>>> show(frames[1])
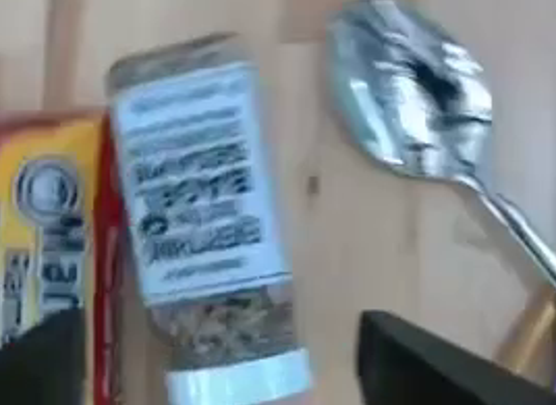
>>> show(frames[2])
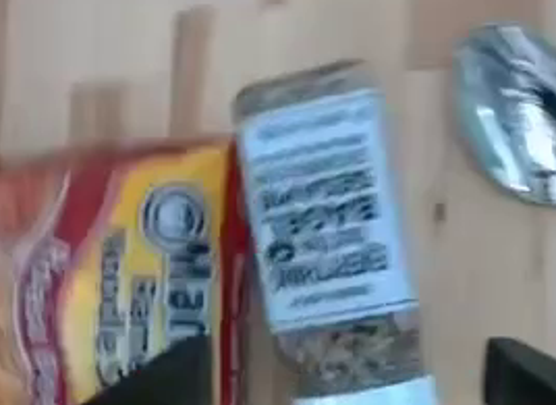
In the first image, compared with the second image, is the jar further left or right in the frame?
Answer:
left
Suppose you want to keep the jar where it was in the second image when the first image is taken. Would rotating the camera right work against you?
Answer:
yes
